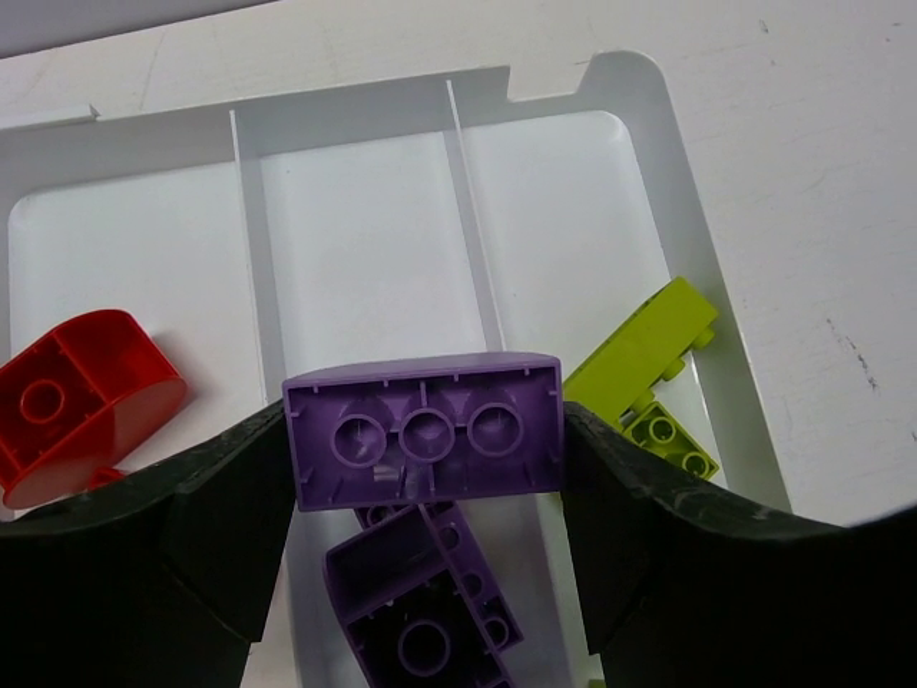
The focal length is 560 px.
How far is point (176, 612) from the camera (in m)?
0.082
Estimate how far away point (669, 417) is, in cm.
19.4
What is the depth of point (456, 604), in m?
0.144
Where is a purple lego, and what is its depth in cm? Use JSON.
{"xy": [466, 426], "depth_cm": 12.8}
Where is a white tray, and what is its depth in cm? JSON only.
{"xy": [424, 215], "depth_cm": 22.9}
